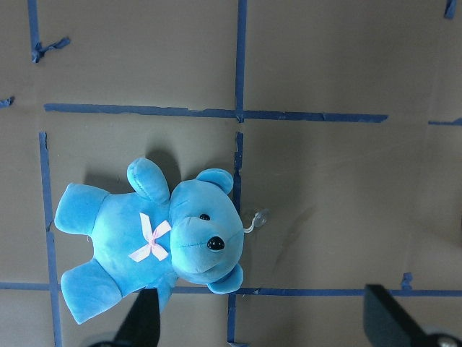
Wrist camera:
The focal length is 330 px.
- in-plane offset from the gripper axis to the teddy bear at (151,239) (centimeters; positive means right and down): [-10.5, 4.0]
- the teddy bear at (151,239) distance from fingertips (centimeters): 24.1
